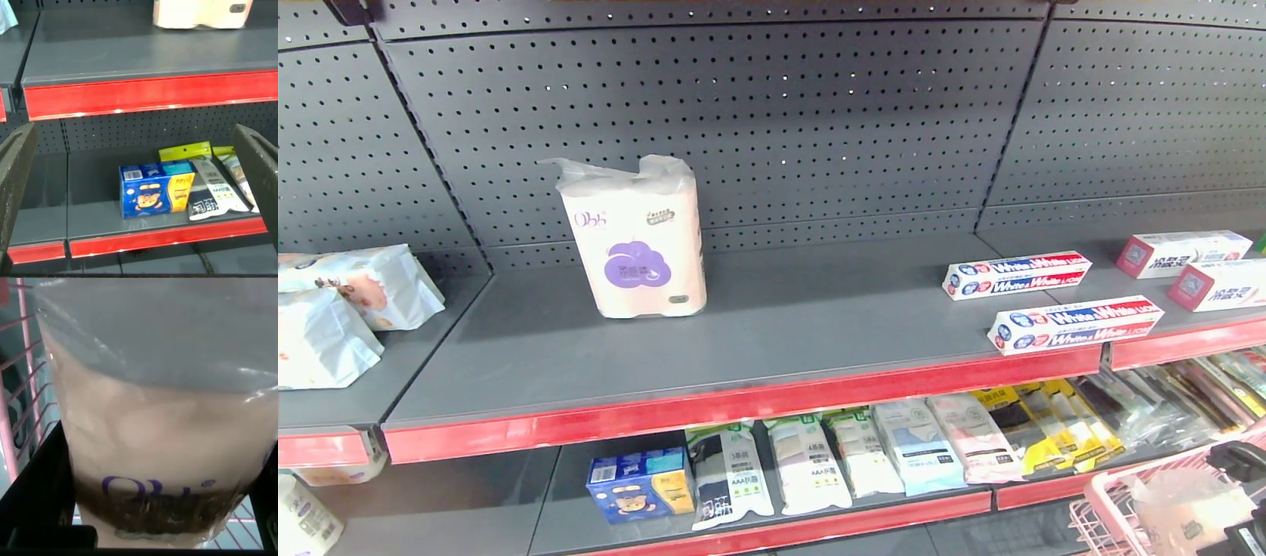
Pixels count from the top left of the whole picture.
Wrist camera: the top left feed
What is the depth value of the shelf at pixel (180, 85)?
31.8cm
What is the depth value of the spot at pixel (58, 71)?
30.5cm
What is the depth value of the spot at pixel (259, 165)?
10.9cm
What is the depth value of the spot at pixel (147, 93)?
31.3cm
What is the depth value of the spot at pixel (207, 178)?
68.5cm
